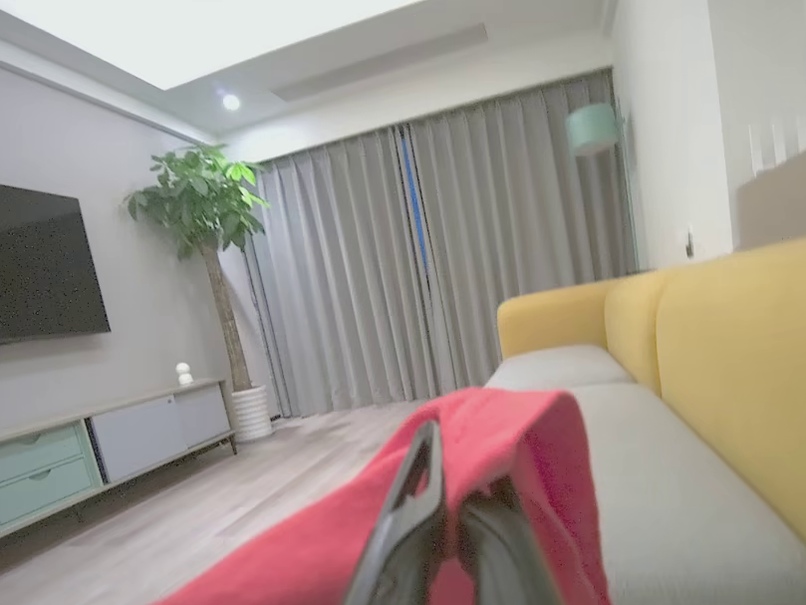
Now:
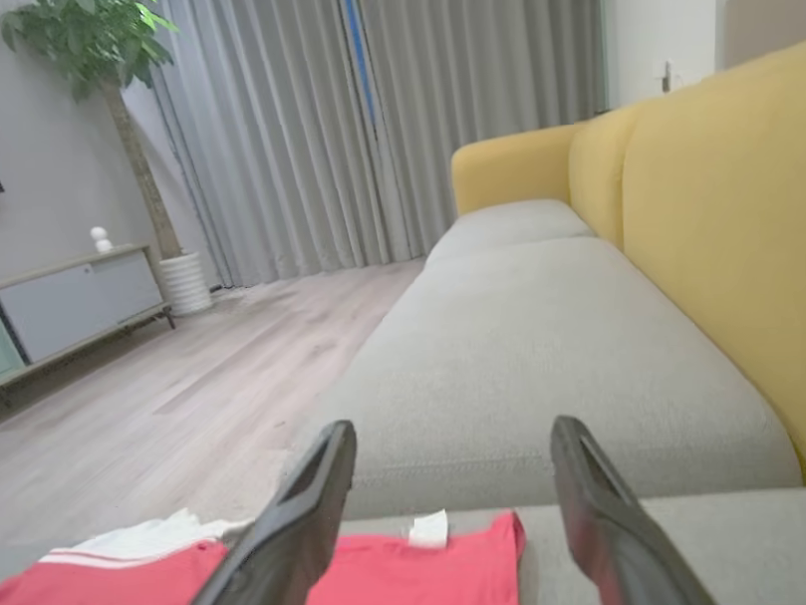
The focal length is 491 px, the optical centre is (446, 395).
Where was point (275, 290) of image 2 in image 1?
[330, 421]
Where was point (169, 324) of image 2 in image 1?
[232, 450]
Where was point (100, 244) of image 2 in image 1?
[182, 378]
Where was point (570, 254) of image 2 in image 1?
[611, 400]
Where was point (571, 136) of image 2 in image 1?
[605, 292]
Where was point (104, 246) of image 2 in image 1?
[185, 379]
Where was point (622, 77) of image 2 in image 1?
[649, 241]
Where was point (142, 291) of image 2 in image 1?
[214, 420]
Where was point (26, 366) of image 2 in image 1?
[104, 485]
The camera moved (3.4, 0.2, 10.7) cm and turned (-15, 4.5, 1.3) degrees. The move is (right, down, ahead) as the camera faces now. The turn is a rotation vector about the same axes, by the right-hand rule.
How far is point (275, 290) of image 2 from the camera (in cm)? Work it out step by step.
Match in image 1: (330, 421)
Lens distortion: small
Corrected for the turn = (330, 421) rotated by (15, -4.5, -1.3) degrees = (285, 293)
Disparity in x = 285 - 275 = 10 px
Pixels from centre = 285 - 446 = -161 px
Depth = (focal length * move right - pixels from centre * move ahead) / disparity = (491 * 3.4 - (-161) * 10.7) / 10 = (1669.4 - (-1722.7)) / 10 = 3392.1 / 10 = 339.2 cm
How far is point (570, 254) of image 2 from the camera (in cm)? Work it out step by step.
Match in image 1: (611, 400)
Lens distortion: small
Corrected for the turn = (611, 400) rotated by (15, -4.5, -1.3) degrees = (572, 267)
Disparity in y = 267 - 254 = 13 px
Pixels from centre = 267 - 395 = -128 px
Depth = (focal length * move down - pixels from centre * move ahead) / disparity = (491 * 0.2 - (-128) * 10.7) / 13 = (98.2 - (-1369.6)) / 13 = 1467.8 / 13 = 112.9 cm
